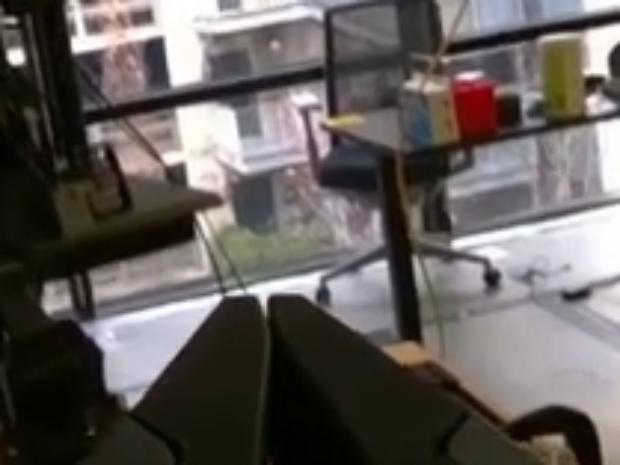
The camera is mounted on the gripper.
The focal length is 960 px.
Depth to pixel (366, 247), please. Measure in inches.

Looks like 163.5 in.

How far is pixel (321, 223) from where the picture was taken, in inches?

161.1 in from the camera.

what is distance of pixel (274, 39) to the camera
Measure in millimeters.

Roughly 3922 mm from the viewpoint.

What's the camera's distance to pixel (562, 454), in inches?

32.9 in.

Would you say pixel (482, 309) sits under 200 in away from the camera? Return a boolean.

true

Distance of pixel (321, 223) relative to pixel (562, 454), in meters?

Around 3.268 m.

